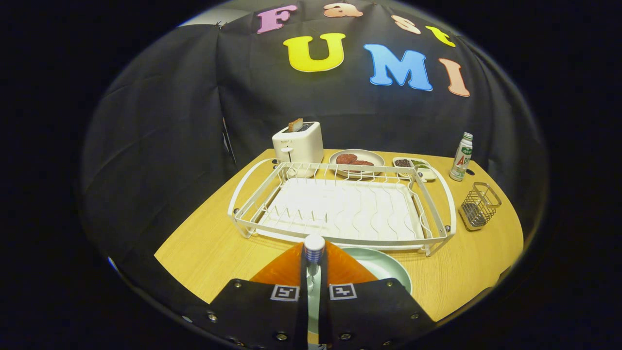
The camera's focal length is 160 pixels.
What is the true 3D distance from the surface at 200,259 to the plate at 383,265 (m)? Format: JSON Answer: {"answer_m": 0.387}
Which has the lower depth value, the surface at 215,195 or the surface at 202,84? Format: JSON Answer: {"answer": "surface at 215,195"}
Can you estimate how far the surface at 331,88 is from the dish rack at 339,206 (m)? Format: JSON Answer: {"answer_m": 0.659}
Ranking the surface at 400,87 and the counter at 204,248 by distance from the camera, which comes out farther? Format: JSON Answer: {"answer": "surface at 400,87"}
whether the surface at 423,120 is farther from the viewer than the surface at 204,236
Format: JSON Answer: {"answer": true}
